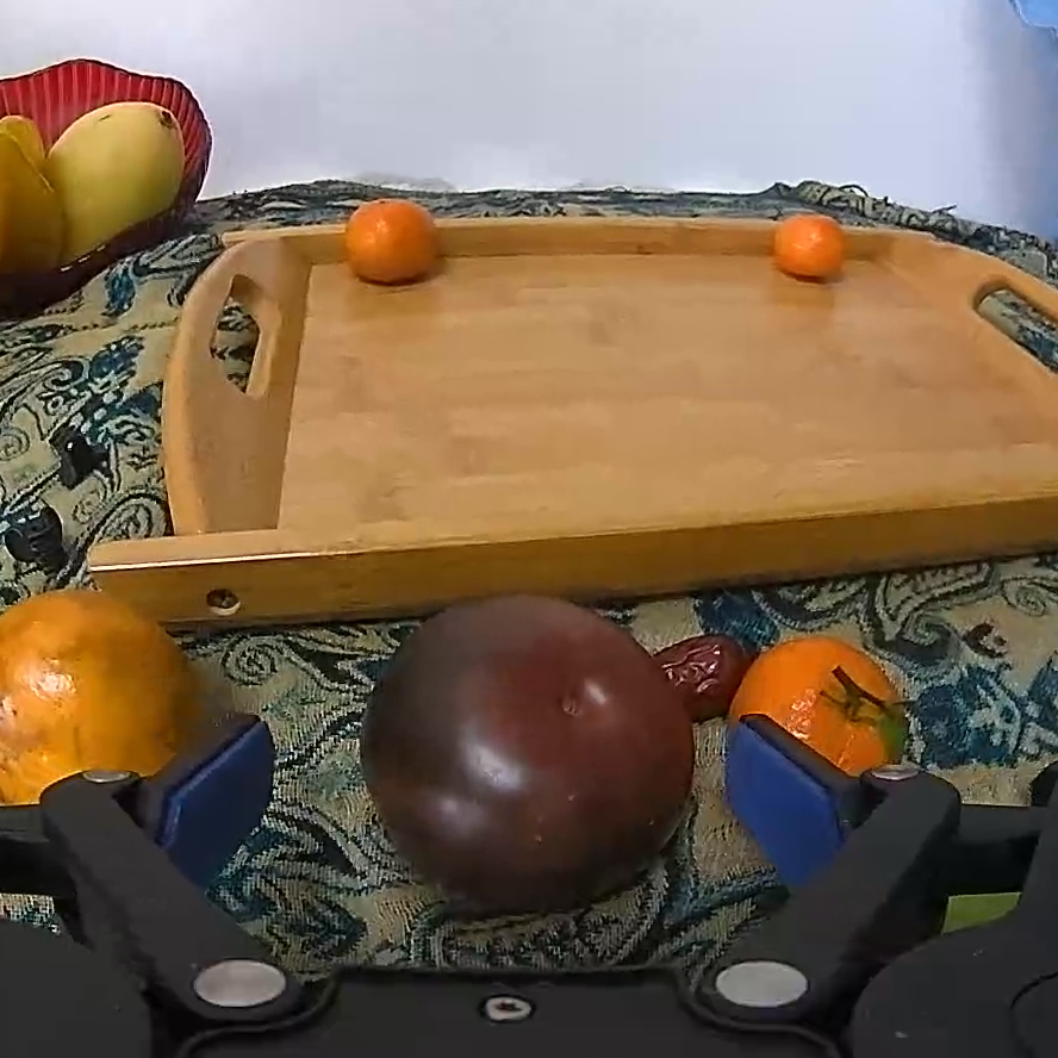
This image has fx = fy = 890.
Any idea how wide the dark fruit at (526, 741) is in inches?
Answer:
approx. 2.4 inches
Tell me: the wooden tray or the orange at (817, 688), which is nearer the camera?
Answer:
the orange
